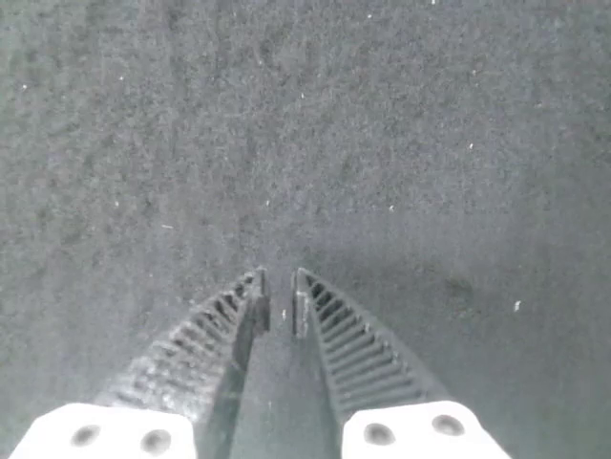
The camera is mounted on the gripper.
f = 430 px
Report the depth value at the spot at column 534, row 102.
Approx. 13.5 cm

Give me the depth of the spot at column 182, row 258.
Approx. 14.0 cm

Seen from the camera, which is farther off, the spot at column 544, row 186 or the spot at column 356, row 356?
The spot at column 544, row 186

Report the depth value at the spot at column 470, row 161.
Approx. 13.5 cm

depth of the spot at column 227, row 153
Approx. 14.0 cm

